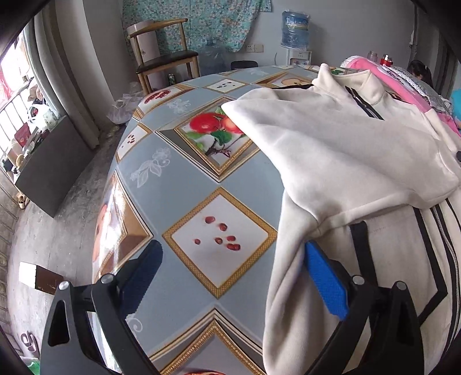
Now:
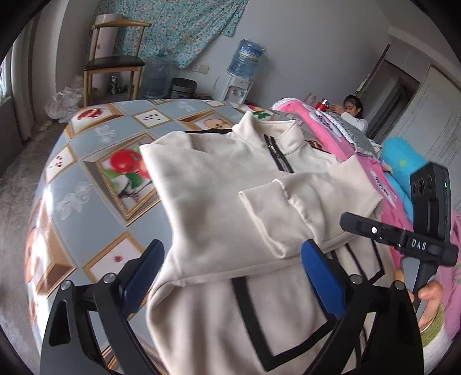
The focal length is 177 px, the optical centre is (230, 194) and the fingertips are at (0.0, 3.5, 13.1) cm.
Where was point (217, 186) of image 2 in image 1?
[318, 131]
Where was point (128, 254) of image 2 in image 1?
[222, 213]
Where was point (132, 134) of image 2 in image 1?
[209, 101]
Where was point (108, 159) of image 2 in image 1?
[188, 124]
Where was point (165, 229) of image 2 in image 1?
[268, 180]
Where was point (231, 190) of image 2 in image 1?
[334, 133]
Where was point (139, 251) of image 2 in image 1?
[237, 207]
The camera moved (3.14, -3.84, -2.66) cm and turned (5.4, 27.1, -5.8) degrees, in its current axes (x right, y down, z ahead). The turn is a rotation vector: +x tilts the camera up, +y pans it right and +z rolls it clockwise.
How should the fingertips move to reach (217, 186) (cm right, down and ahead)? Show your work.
In image 1: (318, 131)
Lens distortion: too large to triangulate
Estimated depth ≈ 23.9 cm
Right of the camera = (x − centre x) × depth ÷ focal length = (217 − 230) × 23.9 ÷ 177 = -1.8 cm
Down from the camera = (y − centre y) × depth ÷ focal length = (186 − 194) × 23.9 ÷ 177 = -1.1 cm
From the fingertips = (right, down, depth) − fingertips = (-1.8, -1.1, 23.9) − (0.0, 3.5, 13.1) = (-1.8, -4.6, 10.8) cm
Is that point where the fingertips would close? no
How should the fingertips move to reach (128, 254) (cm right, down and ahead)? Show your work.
In image 1: (222, 213)
Lens distortion: too large to triangulate
Estimated depth ≈ 15.9 cm
Right of the camera ≈ -11.0 cm
Down from the camera ≈ 6.4 cm
From the fingertips = (right, down, depth) − fingertips = (-11.0, 6.4, 15.9) − (0.0, 3.5, 13.1) = (-11.0, 2.9, 2.8) cm
Is that point where the fingertips would close? no
